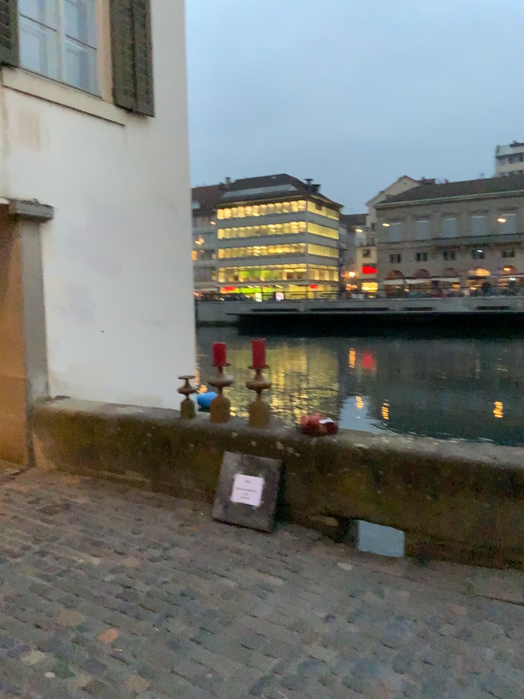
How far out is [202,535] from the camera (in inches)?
142

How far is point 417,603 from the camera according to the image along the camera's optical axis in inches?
109

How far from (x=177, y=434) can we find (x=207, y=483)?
1.41 feet

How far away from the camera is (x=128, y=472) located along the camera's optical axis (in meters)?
4.47

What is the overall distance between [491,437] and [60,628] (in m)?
2.56

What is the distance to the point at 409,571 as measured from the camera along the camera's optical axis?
123 inches

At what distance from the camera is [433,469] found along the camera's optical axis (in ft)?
10.8

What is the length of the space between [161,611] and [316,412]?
1.70 meters

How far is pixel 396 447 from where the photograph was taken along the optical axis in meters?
3.49

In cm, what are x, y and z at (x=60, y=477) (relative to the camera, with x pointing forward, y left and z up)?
(464, 161, -109)

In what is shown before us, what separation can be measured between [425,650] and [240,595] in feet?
2.98

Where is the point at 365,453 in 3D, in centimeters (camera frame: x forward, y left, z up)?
(351, -64, -68)

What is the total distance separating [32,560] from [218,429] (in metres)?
1.46

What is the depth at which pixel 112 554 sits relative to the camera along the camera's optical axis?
3.28 meters

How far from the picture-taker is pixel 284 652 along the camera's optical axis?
235 cm

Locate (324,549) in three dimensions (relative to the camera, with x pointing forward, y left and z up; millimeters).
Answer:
(3436, -380, -1231)

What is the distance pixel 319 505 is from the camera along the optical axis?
3680 millimetres
